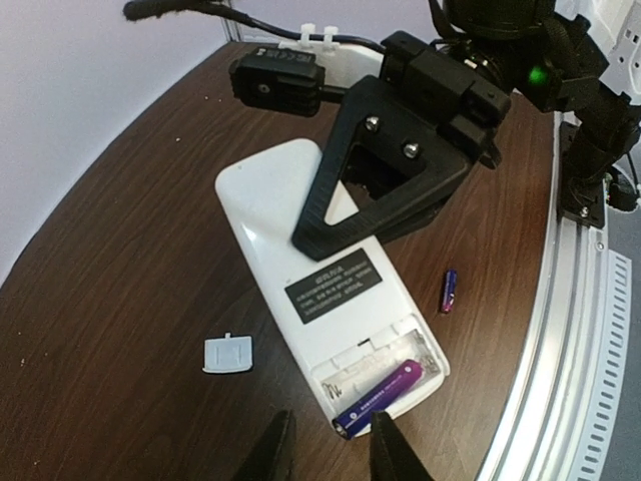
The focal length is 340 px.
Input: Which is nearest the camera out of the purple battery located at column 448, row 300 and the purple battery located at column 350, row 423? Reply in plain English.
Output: The purple battery located at column 350, row 423.
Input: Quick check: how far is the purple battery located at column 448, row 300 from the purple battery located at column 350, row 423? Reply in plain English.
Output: Around 21.5 centimetres.
